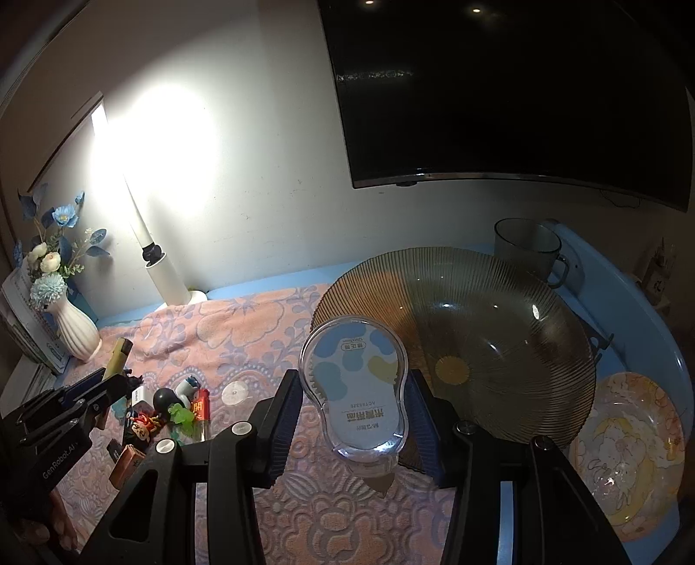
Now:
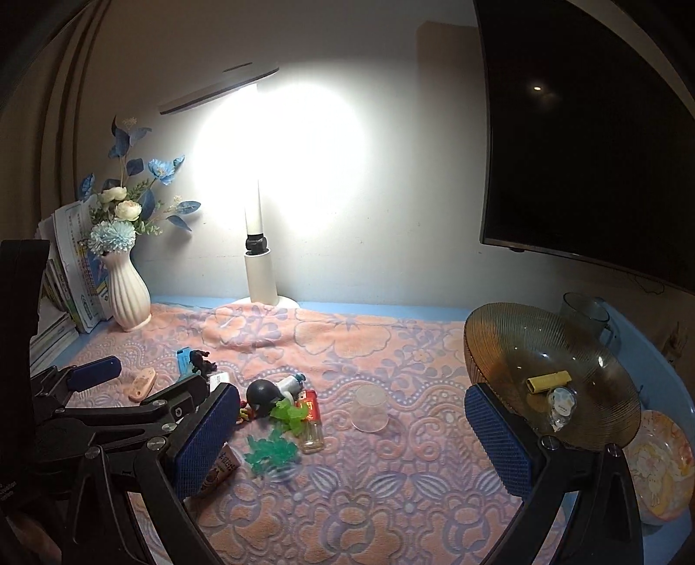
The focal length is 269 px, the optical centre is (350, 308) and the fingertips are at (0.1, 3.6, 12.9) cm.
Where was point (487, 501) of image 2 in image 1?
[359, 507]
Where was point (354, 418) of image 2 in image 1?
[237, 413]
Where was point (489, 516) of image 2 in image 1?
[359, 524]
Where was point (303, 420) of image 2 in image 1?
[193, 421]
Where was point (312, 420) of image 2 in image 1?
[201, 419]
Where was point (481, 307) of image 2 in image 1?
[369, 260]
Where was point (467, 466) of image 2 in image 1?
[337, 466]
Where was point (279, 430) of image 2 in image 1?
[174, 433]
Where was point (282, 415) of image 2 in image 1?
[176, 419]
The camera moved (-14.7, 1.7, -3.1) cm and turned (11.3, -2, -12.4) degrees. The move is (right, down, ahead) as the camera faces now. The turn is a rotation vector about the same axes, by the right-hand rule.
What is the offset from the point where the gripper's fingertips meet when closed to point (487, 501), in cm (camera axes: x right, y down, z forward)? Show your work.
Match in image 1: (359, 507)
Lens distortion: too large to triangulate
Depth ≈ 16.9 cm
Right of the camera ≈ 12.1 cm
Down from the camera ≈ 17.1 cm
From the fingertips = (right, down, depth) - fingertips = (12.1, 17.1, 16.9) - (0.1, 3.6, 12.9) = (12.0, 13.5, 4.0) cm
If I closed now, would that point be between the fingertips? no
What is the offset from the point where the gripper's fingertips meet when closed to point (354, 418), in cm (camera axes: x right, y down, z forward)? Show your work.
Match in image 1: (237, 413)
Lens distortion: too large to triangulate
Depth ≈ 27.0 cm
Right of the camera ≈ 0.4 cm
Down from the camera ≈ 11.7 cm
From the fingertips = (right, down, depth) - fingertips = (0.4, 11.7, 27.0) - (0.1, 3.6, 12.9) = (0.3, 8.1, 14.1) cm
If I closed now, would that point be between the fingertips? no
